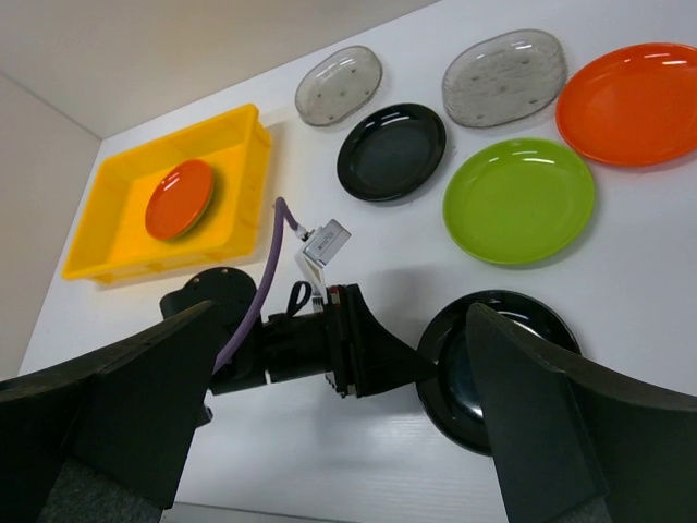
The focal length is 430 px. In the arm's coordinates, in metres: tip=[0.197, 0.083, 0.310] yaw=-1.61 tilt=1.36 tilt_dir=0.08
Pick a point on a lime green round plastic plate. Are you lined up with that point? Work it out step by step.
Lime green round plastic plate: pixel (518, 201)
Where the gripper would land if lowered vertically: (505, 409)
Gap right in the image ≈ 0.044 m
Gap up in the image ≈ 0.211 m
Image right, in the arm's axes = (cos(yaw), sin(yaw)) = (cos(-1.61), sin(-1.61)) = (-0.039, -0.999)
Image up, in the arm's axes = (-sin(yaw), cos(yaw)) = (0.999, -0.039)
Move = gap right × image right + gap up × image up = 0.044 × (-0.039, -0.999) + 0.211 × (0.999, -0.039) = (0.209, -0.052) m
Target = tip + move = (0.197, 0.083) + (0.209, -0.052) = (0.406, 0.031) m
Length of the move = √(0.209² + (-0.052)²) = 0.215 m
Lined up (within 0.02 m)? 0.215 ≥ 0.02, so no
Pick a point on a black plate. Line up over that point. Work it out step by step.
Black plate: pixel (390, 153)
Where the gripper would land if lowered vertically: (505, 409)
Gap right in the image ≈ -0.101 m
Gap up in the image ≈ 0.323 m
Image right, in the arm's axes = (cos(yaw), sin(yaw)) = (cos(-1.61), sin(-1.61)) = (-0.039, -0.999)
Image up, in the arm's axes = (-sin(yaw), cos(yaw)) = (0.999, -0.039)
Move = gap right × image right + gap up × image up = -0.101 × (-0.039, -0.999) + 0.323 × (0.999, -0.039) = (0.327, 0.088) m
Target = tip + move = (0.197, 0.083) + (0.327, 0.088) = (0.524, 0.171) m
Length of the move = √(0.327² + 0.088²) = 0.339 m
Lined up already (within 0.02 m)? 0.339 ≥ 0.02, so no
